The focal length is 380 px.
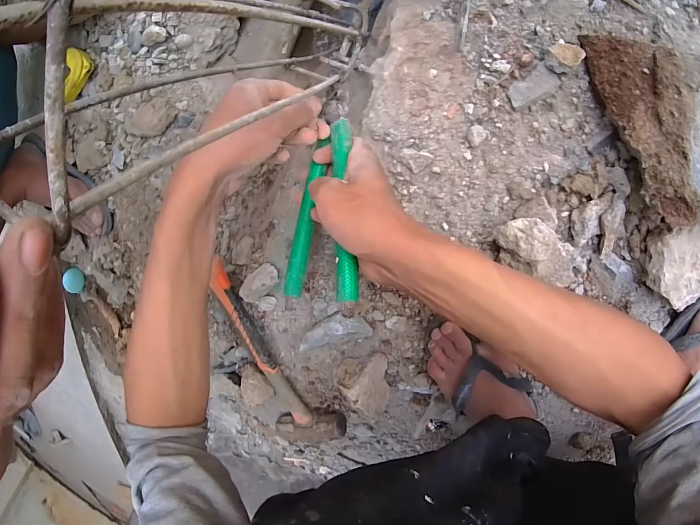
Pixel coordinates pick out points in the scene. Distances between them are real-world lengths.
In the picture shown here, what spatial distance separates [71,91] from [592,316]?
2.292ft

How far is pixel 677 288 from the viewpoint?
0.916 feet

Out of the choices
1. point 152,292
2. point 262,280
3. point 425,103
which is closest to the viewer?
point 152,292

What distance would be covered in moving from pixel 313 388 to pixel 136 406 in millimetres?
345

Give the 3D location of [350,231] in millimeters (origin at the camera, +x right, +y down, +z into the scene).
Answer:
(0, -22, 268)

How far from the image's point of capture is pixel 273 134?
0.962ft

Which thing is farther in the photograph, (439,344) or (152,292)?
(439,344)

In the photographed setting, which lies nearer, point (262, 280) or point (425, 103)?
point (425, 103)

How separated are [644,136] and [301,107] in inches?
11.43

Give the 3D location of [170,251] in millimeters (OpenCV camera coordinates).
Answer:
(-136, -9, 268)

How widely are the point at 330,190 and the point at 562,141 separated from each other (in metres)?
0.218

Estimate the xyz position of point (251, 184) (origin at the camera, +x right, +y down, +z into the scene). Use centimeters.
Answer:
(-14.6, -11.5, 54.2)

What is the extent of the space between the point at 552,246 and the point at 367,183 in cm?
18.6

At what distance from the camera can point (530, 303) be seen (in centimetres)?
23.1

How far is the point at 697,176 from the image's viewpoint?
20.0 cm

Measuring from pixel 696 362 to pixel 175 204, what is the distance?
556 mm

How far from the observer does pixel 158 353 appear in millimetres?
273

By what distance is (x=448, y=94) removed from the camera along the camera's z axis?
1.016 ft

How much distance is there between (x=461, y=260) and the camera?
0.245 m

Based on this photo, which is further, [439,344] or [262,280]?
[262,280]

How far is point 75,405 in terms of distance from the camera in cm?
119.3

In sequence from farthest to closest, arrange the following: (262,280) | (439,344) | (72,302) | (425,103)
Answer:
1. (72,302)
2. (262,280)
3. (439,344)
4. (425,103)

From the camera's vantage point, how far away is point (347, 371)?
1.639 feet
